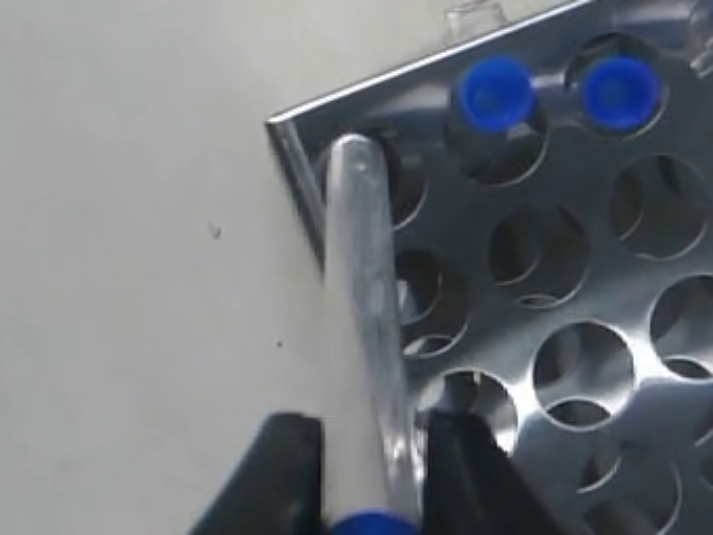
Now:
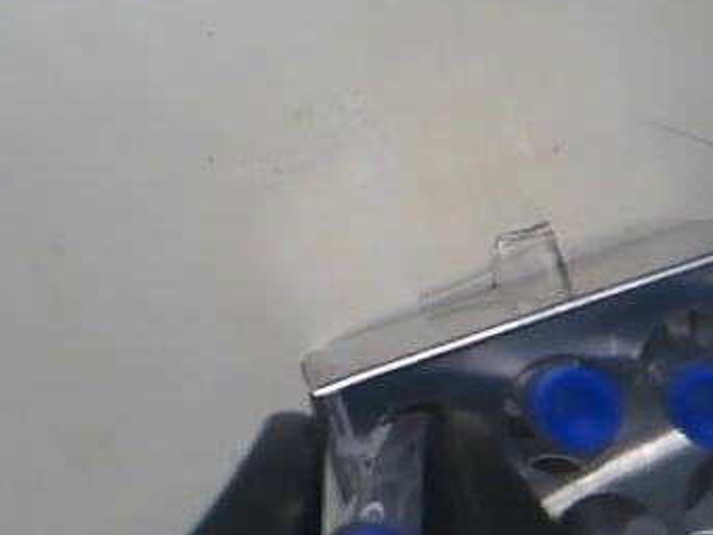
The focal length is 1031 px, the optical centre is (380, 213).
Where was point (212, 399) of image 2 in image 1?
[187, 176]
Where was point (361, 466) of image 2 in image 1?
[317, 192]
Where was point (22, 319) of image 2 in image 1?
[0, 109]
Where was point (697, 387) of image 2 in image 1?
[605, 77]
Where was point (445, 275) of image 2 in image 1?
[399, 51]
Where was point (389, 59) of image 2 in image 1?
out of view
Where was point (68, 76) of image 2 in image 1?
out of view
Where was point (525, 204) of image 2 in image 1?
out of view
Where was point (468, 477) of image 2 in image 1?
on the gripper
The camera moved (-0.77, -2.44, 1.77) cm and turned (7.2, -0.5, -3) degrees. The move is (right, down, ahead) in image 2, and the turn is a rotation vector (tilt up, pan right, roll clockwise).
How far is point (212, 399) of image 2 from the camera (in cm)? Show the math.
In image 1: (187, 176)
Lens distortion: small
With the camera's turn undone = (187, 176) rotated by (-7.2, 0.5, 3) degrees = (195, 296)
Disparity in y = 296 − 399 = -103 px
Pixels from centre = 296 − 213 = 83 px
Depth = (focal length × move down − pixels from centre × move ahead) / disparity = (1031 × (-2.44) − 83 × 1.77) / (-103) = (-2515.64 − 146.91) / (-103) = -2662.55 / (-103) = 25.9 cm
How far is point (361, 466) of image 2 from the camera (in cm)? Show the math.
In image 1: (317, 192)
Lens distortion: small
With the camera's turn undone = (317, 192) rotated by (-7.2, 0.5, 3) degrees = (324, 319)
Disparity in y = 319 − 466 = -147 px
Pixels from centre = 319 − 213 = 106 px
Depth = (focal length × move down − pixels from centre × move ahead) / disparity = (1031 × (-2.44) − 106 × 1.77) / (-147) = (-2515.64 − 187.62) / (-147) = -2703.26 / (-147) = 18.4 cm
